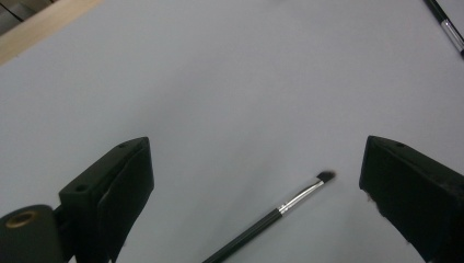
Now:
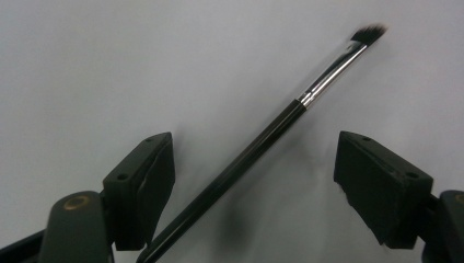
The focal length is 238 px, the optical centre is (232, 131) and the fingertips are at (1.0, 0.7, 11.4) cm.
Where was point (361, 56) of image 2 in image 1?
[321, 188]
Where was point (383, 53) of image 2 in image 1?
[339, 187]
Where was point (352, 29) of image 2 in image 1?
[318, 170]
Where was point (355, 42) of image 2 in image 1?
[317, 178]
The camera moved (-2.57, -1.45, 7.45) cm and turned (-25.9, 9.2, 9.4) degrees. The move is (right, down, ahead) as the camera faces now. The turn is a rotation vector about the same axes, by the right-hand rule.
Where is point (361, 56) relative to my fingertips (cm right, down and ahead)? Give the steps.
Match in image 1: (321, 188)
Lens distortion: small
With the camera's turn undone = (321, 188) rotated by (25.9, -9.2, -9.4) degrees = (279, 67)
Disparity in x = 279 − 361 = -82 px
Pixels from centre = 279 − 232 = 47 px
Depth = (focal length × move right − pixels from centre × move ahead) ÷ disparity = (238 × (-2.57) − 47 × 7.45) ÷ (-82) = (-611.66 − 350.15) ÷ (-82) = -961.81 ÷ (-82) = 11.7 cm
Right of the camera = (x − centre x) × depth ÷ focal length = (361 − 232) × 11.7 ÷ 238 = 6.3 cm
Down from the camera = (y − centre y) × depth ÷ focal length = (56 − 131) × 11.7 ÷ 238 = -3.7 cm
From the fingertips = (right, down, depth) − fingertips = (6.3, -3.7, 11.7) − (1.0, 0.7, 11.4) = (5.3, -4.4, 0.3) cm
Between the fingers? no
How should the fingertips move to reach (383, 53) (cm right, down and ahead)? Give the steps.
Match in image 1: (339, 187)
Lens distortion: small
With the camera's turn undone = (339, 187) rotated by (25.9, -9.2, -9.4) degrees = (295, 63)
Disparity in x = 295 − 383 = -88 px
Pixels from centre = 295 − 232 = 63 px
Depth = (focal length × move right − pixels from centre × move ahead) ÷ disparity = (238 × (-2.57) − 63 × 7.45) ÷ (-88) = (-611.66 − 469.35) ÷ (-88) = -1081.01 ÷ (-88) = 12.3 cm
Right of the camera = (x − centre x) × depth ÷ focal length = (383 − 232) × 12.3 ÷ 238 = 7.8 cm
Down from the camera = (y − centre y) × depth ÷ focal length = (53 − 131) × 12.3 ÷ 238 = -4.0 cm
From the fingertips = (right, down, depth) − fingertips = (7.8, -4.0, 12.3) − (1.0, 0.7, 11.4) = (6.8, -4.7, 0.9) cm
Between the fingers? no
